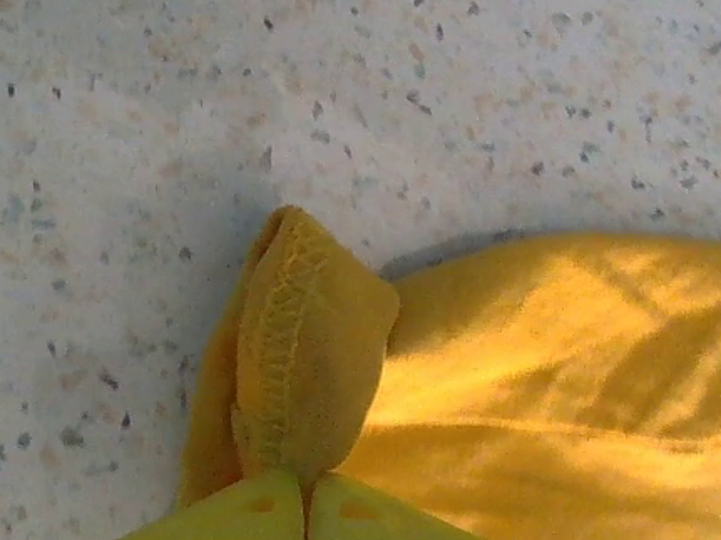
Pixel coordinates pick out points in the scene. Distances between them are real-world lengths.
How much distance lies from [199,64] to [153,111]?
1.1 cm

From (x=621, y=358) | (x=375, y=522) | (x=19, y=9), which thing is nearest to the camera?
(x=375, y=522)

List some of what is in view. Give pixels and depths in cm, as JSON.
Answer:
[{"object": "shirt", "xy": [598, 376], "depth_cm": 12.8}, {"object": "tabletop", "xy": [14, 124], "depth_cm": 10.1}]

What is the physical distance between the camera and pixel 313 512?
0.252 feet

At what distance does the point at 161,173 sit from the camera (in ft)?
0.351

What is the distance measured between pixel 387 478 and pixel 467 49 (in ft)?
0.260

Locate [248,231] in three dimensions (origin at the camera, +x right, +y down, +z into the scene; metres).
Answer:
(-0.019, -0.007, 0.111)

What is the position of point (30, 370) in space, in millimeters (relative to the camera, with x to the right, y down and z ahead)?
(-55, 17, 104)

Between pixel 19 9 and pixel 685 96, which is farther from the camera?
pixel 685 96

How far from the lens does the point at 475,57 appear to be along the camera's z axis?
11.9 cm

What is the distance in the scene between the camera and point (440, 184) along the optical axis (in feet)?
0.391

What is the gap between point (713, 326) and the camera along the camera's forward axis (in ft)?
0.433

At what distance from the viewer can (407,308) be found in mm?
117

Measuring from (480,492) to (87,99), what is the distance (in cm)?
10.0

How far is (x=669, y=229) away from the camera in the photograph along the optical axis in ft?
0.431

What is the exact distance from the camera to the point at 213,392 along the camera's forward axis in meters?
0.110

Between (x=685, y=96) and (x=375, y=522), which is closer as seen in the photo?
(x=375, y=522)

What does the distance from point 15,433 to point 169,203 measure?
0.047 metres
